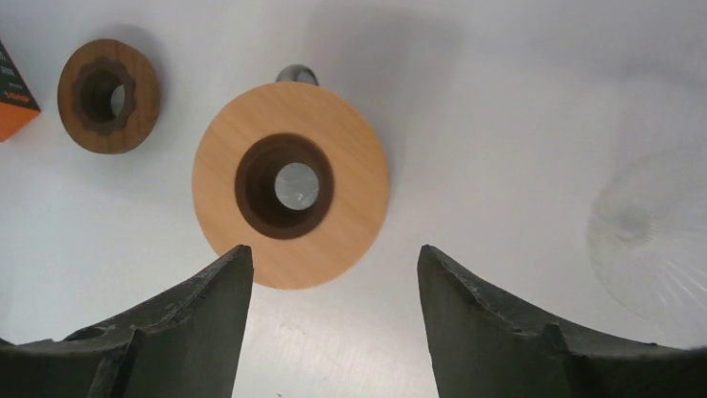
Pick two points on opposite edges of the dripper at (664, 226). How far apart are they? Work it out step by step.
Physical size ≈ 12.2 cm
Opposite edges: (664, 152), (664, 324)
Size in pixels = 324 - 152 = 172 px
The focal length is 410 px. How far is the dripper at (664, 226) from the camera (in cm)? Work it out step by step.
Distance = focal length × physical size / size in pixels = 410 × 12.2 / 172 = 29.1 cm
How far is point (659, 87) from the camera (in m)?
0.283
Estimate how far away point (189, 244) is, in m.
0.379
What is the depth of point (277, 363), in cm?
36.5
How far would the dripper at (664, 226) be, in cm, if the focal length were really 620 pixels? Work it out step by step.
Distance = focal length × physical size / size in pixels = 620 × 12.2 / 172 = 44.0 cm
